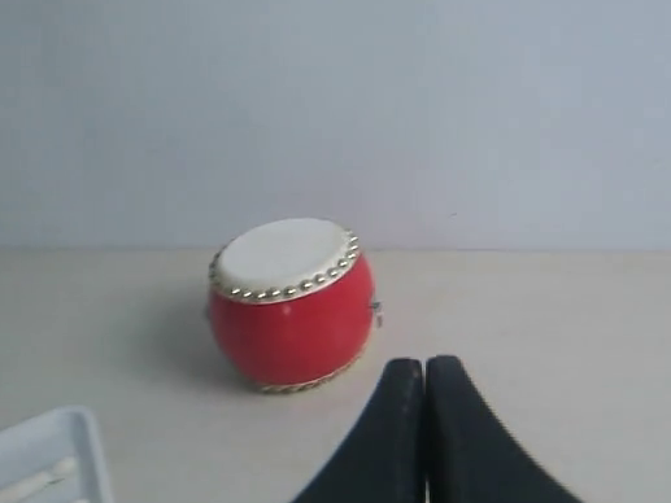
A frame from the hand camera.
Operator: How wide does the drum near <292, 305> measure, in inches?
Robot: 5.2 inches
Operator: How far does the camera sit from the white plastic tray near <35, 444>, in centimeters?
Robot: 50.6 centimeters
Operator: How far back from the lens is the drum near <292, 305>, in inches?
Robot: 18.9 inches
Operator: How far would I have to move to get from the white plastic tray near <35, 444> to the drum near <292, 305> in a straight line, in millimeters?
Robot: 235 millimeters
